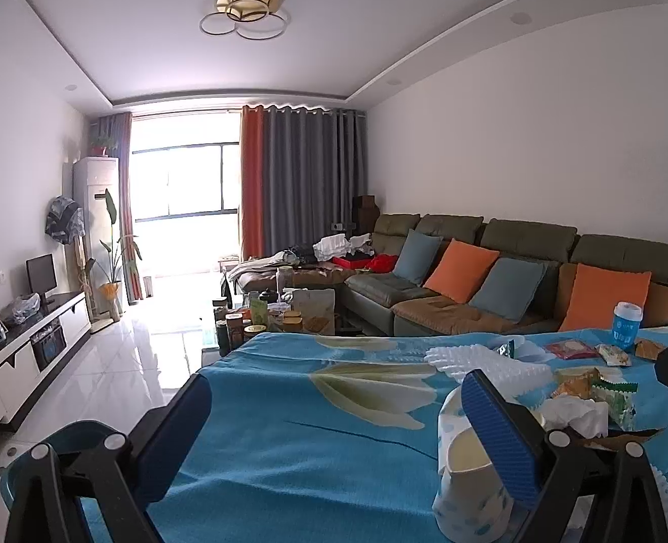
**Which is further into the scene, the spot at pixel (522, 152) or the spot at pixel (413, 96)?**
spot at pixel (413, 96)

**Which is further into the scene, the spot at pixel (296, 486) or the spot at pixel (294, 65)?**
spot at pixel (294, 65)

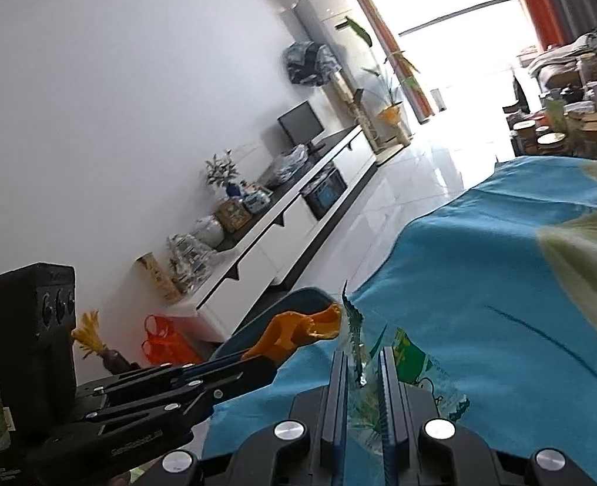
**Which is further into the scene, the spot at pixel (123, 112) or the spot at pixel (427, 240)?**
spot at pixel (123, 112)

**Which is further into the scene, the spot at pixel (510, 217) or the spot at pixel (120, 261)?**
spot at pixel (120, 261)

